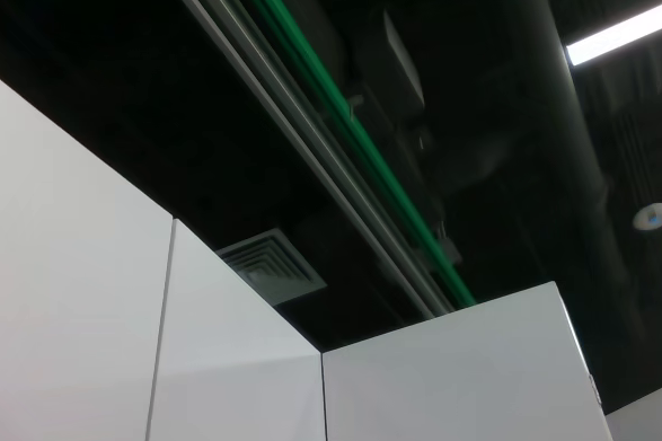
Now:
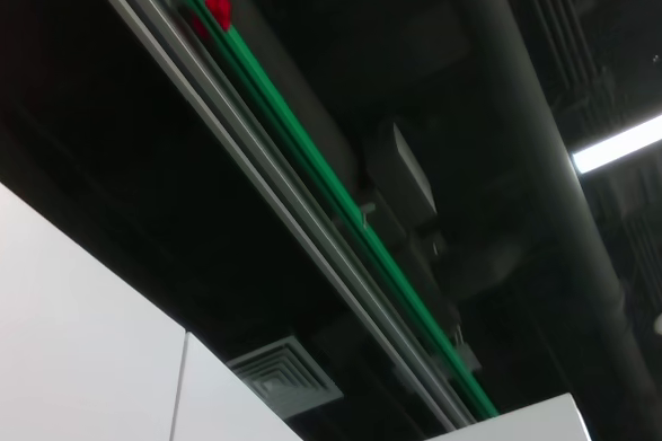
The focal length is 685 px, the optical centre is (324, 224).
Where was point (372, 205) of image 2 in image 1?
[360, 98]
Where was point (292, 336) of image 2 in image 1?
[277, 228]
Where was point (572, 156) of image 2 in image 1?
[566, 48]
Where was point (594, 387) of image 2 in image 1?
[570, 280]
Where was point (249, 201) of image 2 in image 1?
[234, 90]
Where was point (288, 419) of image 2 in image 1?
[273, 307]
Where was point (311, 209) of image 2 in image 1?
[298, 100]
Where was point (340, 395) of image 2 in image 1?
[323, 285]
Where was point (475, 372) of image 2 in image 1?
[456, 265]
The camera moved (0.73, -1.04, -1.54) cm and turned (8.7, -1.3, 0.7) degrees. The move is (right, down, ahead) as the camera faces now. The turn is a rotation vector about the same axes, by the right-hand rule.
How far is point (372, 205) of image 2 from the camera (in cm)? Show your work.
In image 1: (360, 98)
Lens distortion: small
Without the rotation = (360, 98) rotated by (-8.7, 1.3, -0.7) degrees = (374, 203)
Shift in x = 374 − 372 = 2 px, too small to triangulate
Depth ≈ 267.9 cm
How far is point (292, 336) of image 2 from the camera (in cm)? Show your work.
In image 1: (277, 228)
Lens distortion: small
Without the rotation = (277, 228) rotated by (-8.7, 1.3, -0.7) degrees = (293, 333)
Shift in y = 333 − 336 = -3 px, too small to triangulate
Depth ≈ 300.7 cm
